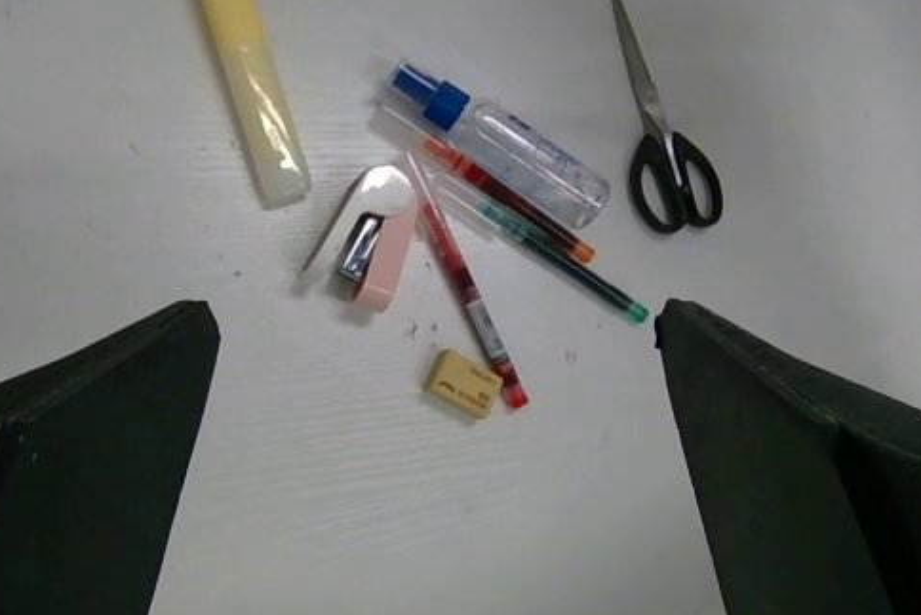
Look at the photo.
Prompt: Actual length of the yellow eraser at (x=457, y=381), please. A rough figure will do.
Response: 0.03m

Prompt: Which is the closer of the two, the yellow eraser at (x=457, y=381) or the black-handled scissors?
Response: the yellow eraser

Prompt: How wide must the gripper open to fit around the yellow eraser at (x=457, y=381)? A rough figure will do.
Response: 0.02m

